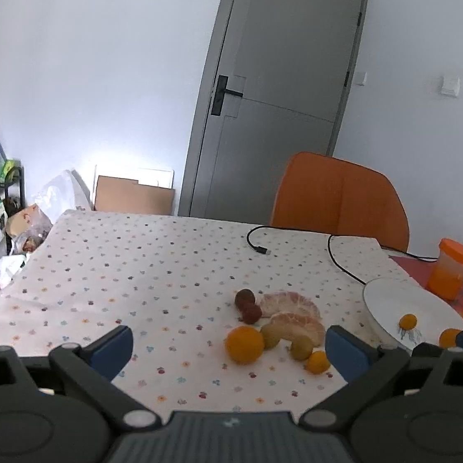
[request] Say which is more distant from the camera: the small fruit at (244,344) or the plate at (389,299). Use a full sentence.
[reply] Of the small fruit at (244,344) and the plate at (389,299), the more remote from the camera is the plate.
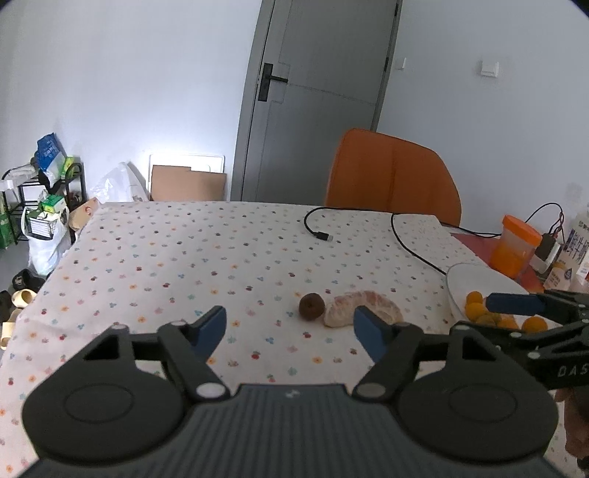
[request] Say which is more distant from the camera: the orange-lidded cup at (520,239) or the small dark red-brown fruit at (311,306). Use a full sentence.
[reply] Of the orange-lidded cup at (520,239) and the small dark red-brown fruit at (311,306), the more remote from the camera is the orange-lidded cup.
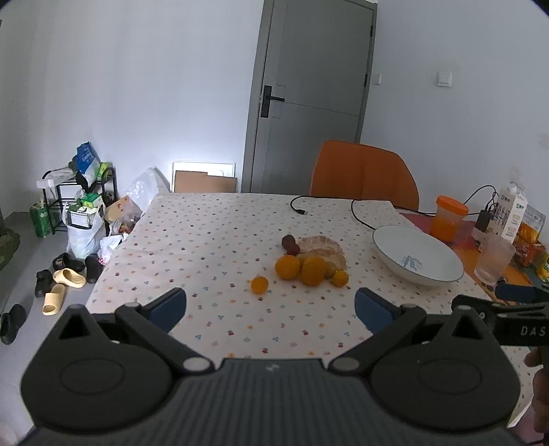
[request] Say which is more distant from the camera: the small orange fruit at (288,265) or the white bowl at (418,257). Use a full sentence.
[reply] Of the small orange fruit at (288,265) and the white bowl at (418,257), the more remote from the camera is the white bowl.
